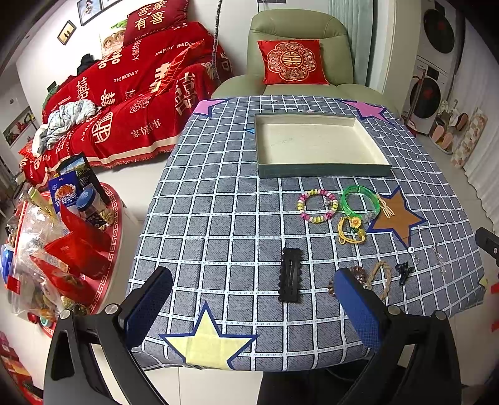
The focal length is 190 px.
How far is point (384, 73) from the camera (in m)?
0.841
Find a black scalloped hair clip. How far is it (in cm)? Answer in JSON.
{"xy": [291, 274], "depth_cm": 25.3}
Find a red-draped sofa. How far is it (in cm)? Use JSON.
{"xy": [124, 102], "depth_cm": 106.1}
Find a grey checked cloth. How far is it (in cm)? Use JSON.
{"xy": [218, 218], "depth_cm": 31.7}
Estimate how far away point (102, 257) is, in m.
0.477
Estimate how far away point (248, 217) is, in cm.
31.4
